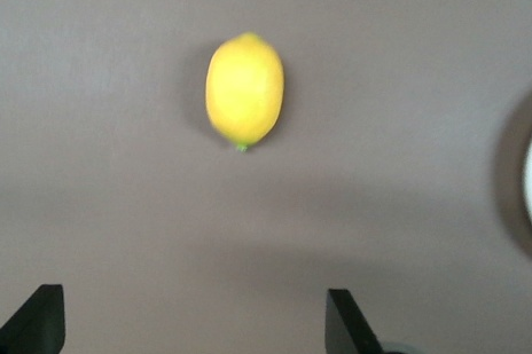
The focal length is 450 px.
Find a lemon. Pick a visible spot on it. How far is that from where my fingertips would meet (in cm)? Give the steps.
Where the fingertips would meet: at (195, 310), depth ≈ 16.4 cm
Lemon: at (244, 86), depth ≈ 33.1 cm
Ahead = object depth - fingertip depth = 33.1 - 16.4 = 16.7 cm
Right of the fingertips ≈ 2.6 cm
Down from the fingertips ≈ -10.4 cm
Total distance = √(ahead² + right² + down²) = √(16.7² + 2.6² + (-10.4)²) = 19.8 cm
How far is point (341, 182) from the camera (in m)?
0.40
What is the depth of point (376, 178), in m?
0.40
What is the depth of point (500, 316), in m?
0.40
